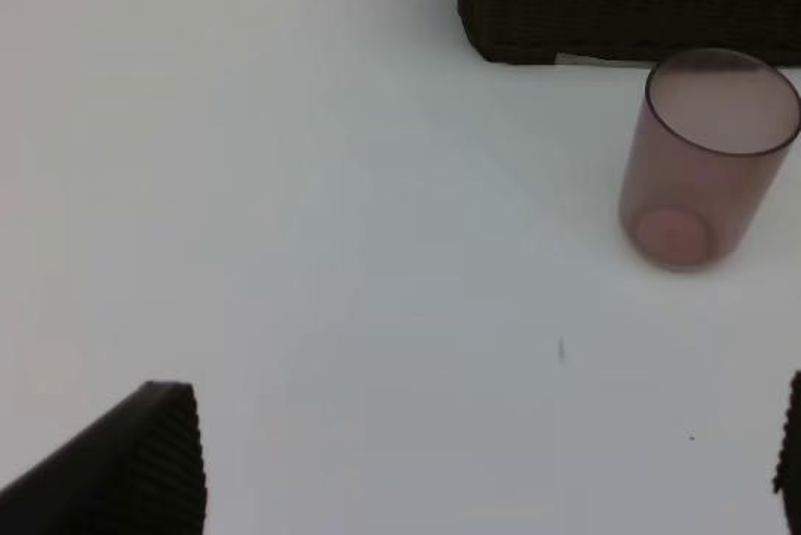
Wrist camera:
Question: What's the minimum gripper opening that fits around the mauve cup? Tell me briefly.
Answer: Something like 63 millimeters.

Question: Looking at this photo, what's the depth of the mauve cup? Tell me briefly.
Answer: 424 millimeters or so.

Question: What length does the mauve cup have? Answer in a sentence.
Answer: I'd put the mauve cup at 106 millimeters.

